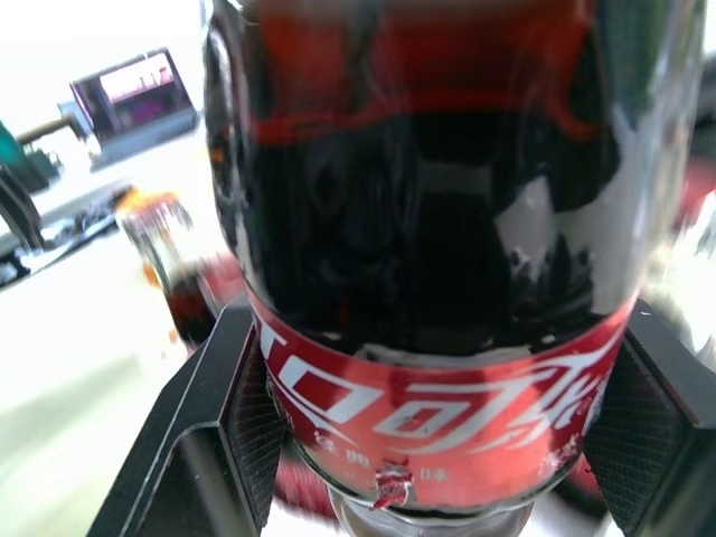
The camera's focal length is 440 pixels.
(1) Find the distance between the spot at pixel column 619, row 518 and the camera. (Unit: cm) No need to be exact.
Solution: 7 centimeters
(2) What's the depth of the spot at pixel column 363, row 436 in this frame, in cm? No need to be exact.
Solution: 6 centimeters
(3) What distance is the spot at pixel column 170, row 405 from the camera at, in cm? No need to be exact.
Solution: 6 centimeters
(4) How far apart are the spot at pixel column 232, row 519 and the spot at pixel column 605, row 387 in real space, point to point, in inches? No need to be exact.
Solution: 2 inches
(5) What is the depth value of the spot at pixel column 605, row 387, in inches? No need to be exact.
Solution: 3 inches
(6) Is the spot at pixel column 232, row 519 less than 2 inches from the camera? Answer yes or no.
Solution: No
